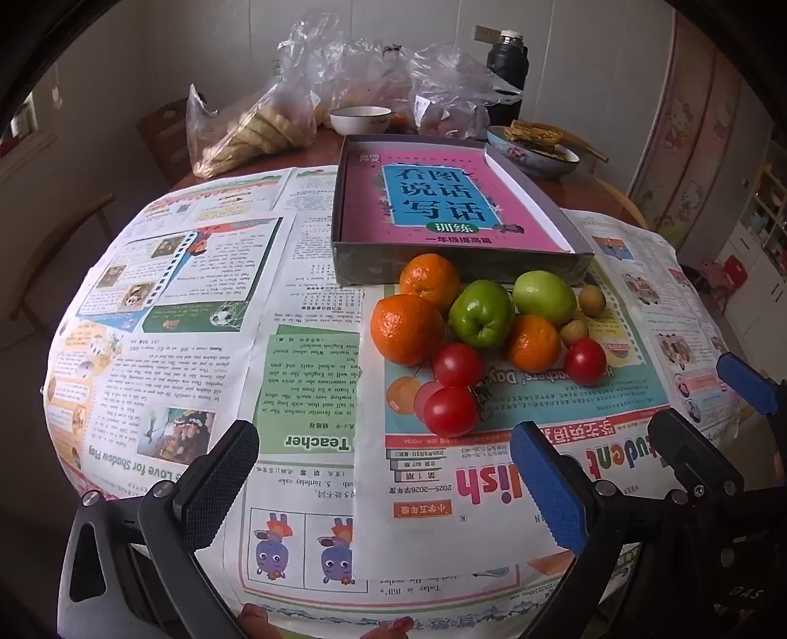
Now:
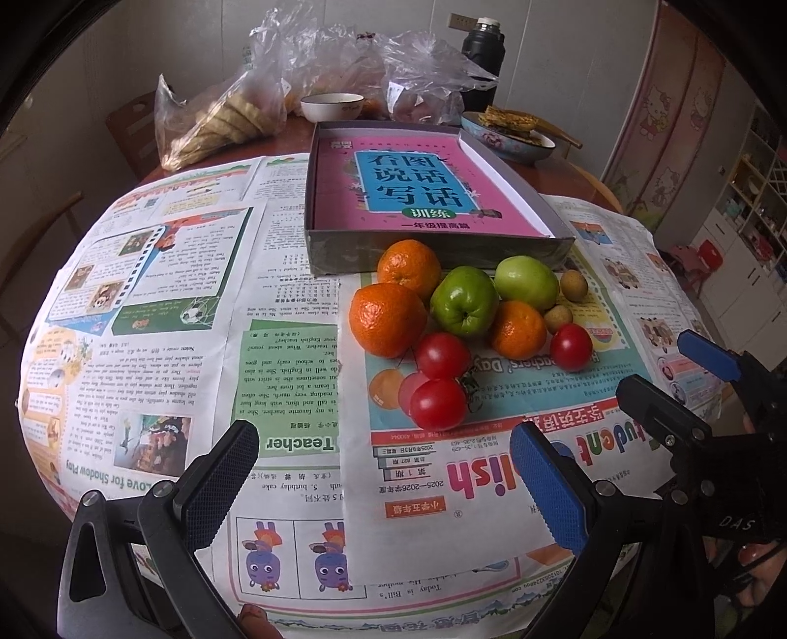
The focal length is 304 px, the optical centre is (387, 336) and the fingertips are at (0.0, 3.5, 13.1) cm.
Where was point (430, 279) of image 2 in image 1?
[449, 292]
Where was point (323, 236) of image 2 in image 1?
[349, 248]
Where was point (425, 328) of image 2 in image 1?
[442, 339]
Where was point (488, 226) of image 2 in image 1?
[509, 241]
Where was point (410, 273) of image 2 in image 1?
[430, 286]
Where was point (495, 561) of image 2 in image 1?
[496, 566]
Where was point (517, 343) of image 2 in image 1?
[531, 356]
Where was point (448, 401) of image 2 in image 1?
[460, 408]
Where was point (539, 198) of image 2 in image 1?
[560, 214]
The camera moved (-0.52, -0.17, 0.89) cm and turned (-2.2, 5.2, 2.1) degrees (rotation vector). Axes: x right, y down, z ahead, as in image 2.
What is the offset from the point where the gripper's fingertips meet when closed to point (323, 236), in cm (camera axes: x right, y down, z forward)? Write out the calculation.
Match in image 1: (349, 248)
Lens distortion: small
Without the rotation = (349, 248) rotated by (2.2, -5.2, -2.1) degrees = (316, 236)
Disparity in x = 316 − 323 = -7 px, too small to triangulate
Depth by eye ≈ 18.7 cm
Right of the camera ≈ -4.2 cm
Down from the camera ≈ -6.5 cm
Offset = (right, down, depth) − fingertips = (-4.2, -6.5, 18.7) − (0.0, 3.5, 13.1) = (-4.2, -10.0, 5.6) cm
Between the fingers? no
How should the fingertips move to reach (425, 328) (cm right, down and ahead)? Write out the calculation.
Match in image 1: (442, 339)
Lens distortion: small
Without the rotation = (442, 339) rotated by (2.2, -5.2, -2.1) degrees = (414, 326)
Disparity in x = 414 − 425 = -11 px
Pixels from centre = 414 − 387 = 27 px
Depth = (focal length × move right − pixels from centre × move ahead) / disparity = (304 × (-0.52) − 27 × 0.89) / (-11) = (-158.08 − 24.03) / (-11) = -182.11 / (-11) = 16.6 cm
Right of the camera = (x − centre x) × depth / focal length = (425 − 387) × 16.6 / 304 = 2.1 cm
Down from the camera = (y − centre y) × depth / focal length = (328 − 336) × 16.6 / 304 = -0.4 cm
Offset = (right, down, depth) − fingertips = (2.1, -0.4, 16.6) − (0.0, 3.5, 13.1) = (2.1, -3.9, 3.5) cm
Between the fingers? no
